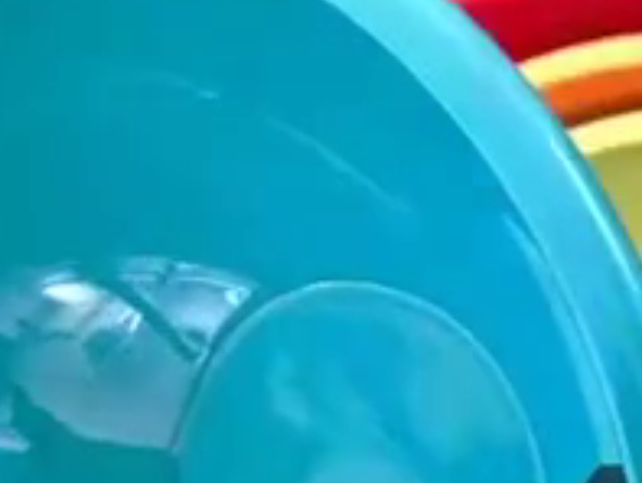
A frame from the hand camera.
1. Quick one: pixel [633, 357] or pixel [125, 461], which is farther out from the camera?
pixel [125, 461]
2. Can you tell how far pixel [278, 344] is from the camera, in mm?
172
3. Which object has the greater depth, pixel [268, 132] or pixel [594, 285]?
pixel [268, 132]
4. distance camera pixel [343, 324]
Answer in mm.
164
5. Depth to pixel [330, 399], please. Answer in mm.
166
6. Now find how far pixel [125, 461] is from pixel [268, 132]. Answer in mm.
66
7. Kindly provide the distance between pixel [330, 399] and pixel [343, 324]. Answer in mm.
12
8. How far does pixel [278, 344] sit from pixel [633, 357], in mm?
93
